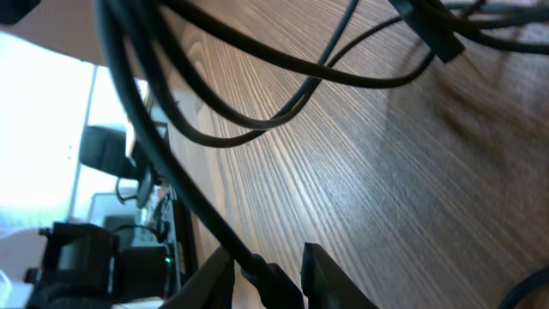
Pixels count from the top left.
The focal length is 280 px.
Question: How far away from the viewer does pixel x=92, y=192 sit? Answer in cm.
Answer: Pixel x=92, y=192 sits about 261.2 centimeters away.

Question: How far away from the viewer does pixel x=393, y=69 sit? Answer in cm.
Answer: Pixel x=393, y=69 sits about 16.3 centimeters away.

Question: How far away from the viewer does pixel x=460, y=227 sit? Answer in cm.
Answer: Pixel x=460, y=227 sits about 12.1 centimeters away.

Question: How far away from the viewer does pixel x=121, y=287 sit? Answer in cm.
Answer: Pixel x=121, y=287 sits about 30.8 centimeters away.

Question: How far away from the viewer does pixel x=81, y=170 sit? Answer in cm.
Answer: Pixel x=81, y=170 sits about 250.6 centimeters away.

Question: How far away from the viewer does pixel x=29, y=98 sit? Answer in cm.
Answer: Pixel x=29, y=98 sits about 217.2 centimeters away.

